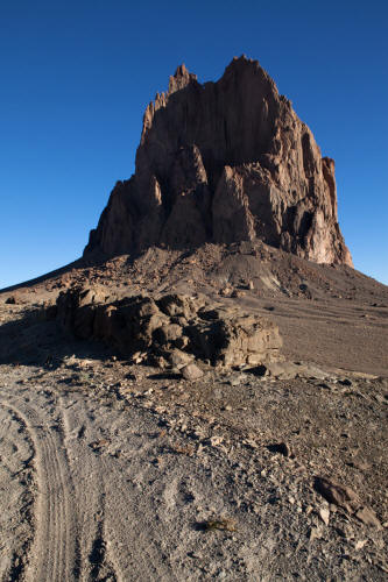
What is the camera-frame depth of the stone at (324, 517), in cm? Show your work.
Edge pixels: (325, 507), (325, 525)
Actual size across the line of sight ~ 25.3 cm
Size in pixels = 525 - 507 = 18 px
Focal length ~ 360 px
Depth = focal length * actual size / size in pixels = 360 * 25.3 / 18 = 506.0 cm
